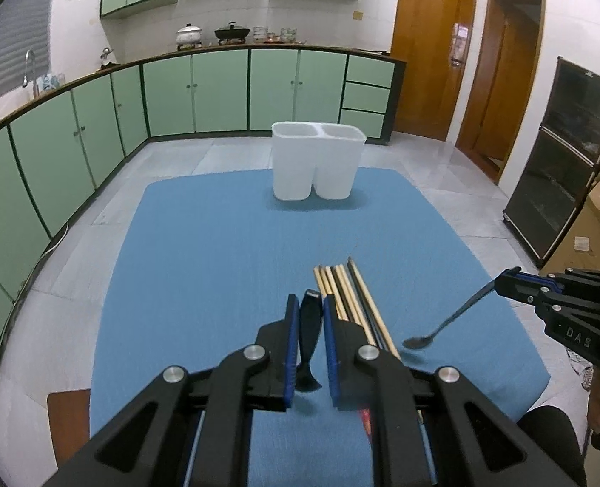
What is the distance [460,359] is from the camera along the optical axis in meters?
0.246

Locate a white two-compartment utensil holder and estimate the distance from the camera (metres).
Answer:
(317,160), 0.410 metres

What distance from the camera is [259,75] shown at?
1.658 m

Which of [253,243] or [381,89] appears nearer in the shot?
[253,243]

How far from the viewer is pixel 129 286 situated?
0.294 m

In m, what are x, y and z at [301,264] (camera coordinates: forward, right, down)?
(0.346, 0.002, 0.028)

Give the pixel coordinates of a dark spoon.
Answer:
(309, 335)

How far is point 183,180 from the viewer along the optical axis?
48.8 centimetres

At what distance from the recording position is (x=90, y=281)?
854 millimetres

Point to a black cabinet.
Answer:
[564,161]

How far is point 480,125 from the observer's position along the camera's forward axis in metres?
2.204

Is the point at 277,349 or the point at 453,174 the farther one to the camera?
the point at 453,174

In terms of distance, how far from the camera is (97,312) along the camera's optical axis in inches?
29.87

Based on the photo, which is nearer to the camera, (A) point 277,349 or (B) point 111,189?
(A) point 277,349

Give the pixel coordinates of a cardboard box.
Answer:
[594,229]

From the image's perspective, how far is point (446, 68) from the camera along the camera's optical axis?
1.949m

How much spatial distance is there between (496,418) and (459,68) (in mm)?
3144

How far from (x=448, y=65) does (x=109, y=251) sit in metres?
3.230

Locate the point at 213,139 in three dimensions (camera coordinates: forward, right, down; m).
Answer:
(1.962, -0.722, -0.856)

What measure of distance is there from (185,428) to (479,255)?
4.749ft

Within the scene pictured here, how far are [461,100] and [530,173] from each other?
159.5 cm

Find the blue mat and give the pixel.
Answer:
[207,259]
